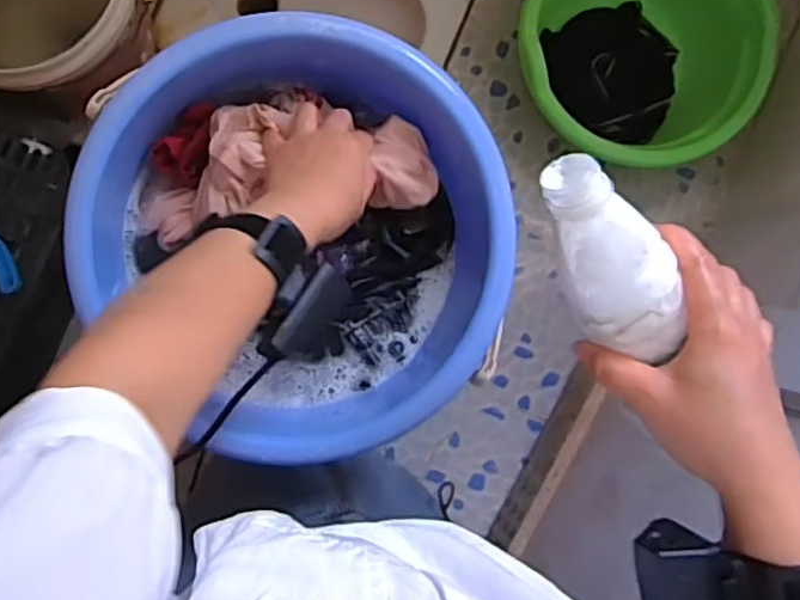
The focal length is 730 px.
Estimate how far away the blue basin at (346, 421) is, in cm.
57.7
